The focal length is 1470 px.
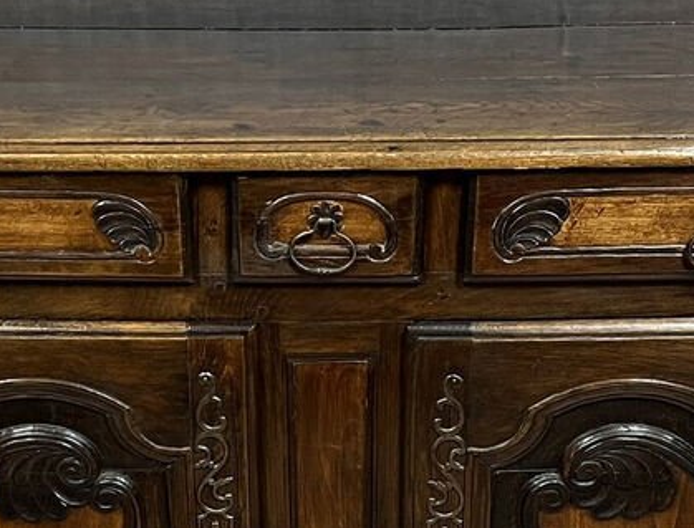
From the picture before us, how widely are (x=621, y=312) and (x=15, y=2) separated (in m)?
0.62

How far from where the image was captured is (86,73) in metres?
1.15

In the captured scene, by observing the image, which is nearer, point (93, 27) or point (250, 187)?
point (250, 187)

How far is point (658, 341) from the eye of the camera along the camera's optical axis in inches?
43.8

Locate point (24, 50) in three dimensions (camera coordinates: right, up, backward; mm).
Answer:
(-261, 172, -1199)

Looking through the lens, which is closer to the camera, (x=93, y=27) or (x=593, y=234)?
(x=593, y=234)

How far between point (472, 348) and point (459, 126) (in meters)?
0.18

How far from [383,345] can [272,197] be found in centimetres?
15

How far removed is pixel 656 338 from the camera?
111 centimetres

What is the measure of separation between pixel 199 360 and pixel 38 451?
155mm

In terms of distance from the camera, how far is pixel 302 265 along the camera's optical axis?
1082mm

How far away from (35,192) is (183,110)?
0.12 m

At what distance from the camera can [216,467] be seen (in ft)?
3.82

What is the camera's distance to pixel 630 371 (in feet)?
3.69

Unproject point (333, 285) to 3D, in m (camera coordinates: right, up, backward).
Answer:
(-0.01, -0.02, -1.10)

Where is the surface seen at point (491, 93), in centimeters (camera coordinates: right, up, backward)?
(11, 13, -111)

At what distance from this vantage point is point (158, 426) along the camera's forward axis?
1.15 m

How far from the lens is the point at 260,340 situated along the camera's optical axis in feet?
3.68

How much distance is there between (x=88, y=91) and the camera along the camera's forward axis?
111 centimetres

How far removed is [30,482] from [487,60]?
495mm

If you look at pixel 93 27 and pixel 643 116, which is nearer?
pixel 643 116
